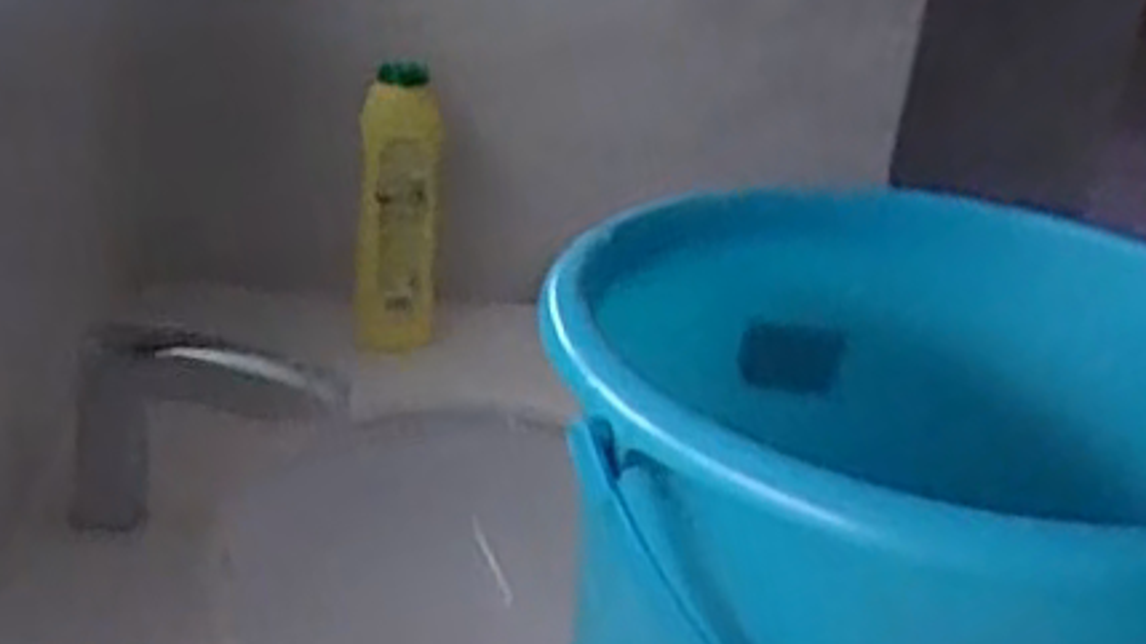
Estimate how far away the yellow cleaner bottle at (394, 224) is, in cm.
130.2
